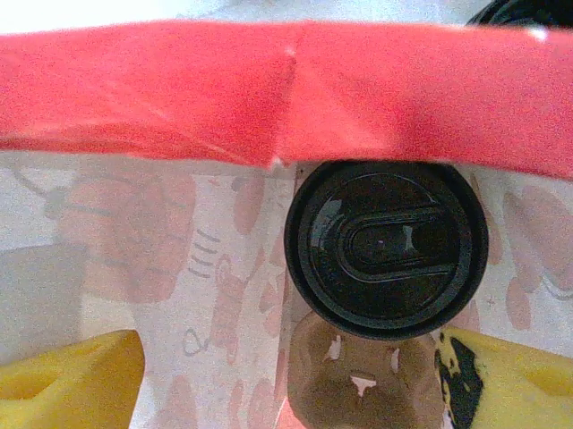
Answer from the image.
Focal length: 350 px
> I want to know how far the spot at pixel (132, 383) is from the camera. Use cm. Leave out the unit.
8.8
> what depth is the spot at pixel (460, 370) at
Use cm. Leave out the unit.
8.1
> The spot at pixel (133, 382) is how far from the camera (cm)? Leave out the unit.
8.9
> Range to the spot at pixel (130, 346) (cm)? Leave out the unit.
8.7
